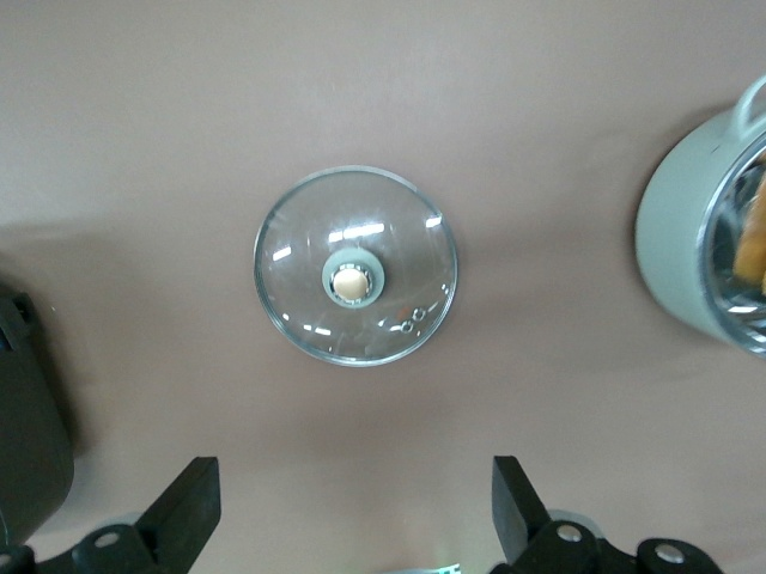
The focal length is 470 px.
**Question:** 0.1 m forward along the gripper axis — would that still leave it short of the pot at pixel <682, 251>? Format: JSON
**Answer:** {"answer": true}

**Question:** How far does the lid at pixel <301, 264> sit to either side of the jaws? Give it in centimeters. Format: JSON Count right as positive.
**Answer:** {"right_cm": -9.2}

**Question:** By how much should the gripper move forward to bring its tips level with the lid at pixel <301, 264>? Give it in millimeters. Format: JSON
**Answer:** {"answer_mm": 393}

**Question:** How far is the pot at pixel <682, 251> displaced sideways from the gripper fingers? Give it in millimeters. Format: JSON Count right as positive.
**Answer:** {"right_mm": 283}

